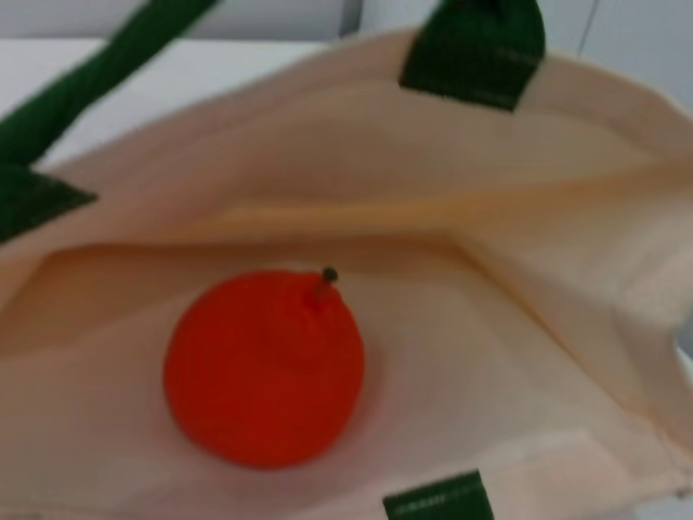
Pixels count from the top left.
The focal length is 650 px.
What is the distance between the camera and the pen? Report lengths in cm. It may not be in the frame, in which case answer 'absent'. absent
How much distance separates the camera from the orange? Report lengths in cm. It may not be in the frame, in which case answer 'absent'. about 26 cm
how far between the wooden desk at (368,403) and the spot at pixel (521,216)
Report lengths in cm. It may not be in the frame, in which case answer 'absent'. absent
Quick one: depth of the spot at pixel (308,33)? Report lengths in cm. about 78 cm
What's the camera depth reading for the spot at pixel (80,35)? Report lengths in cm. about 68 cm
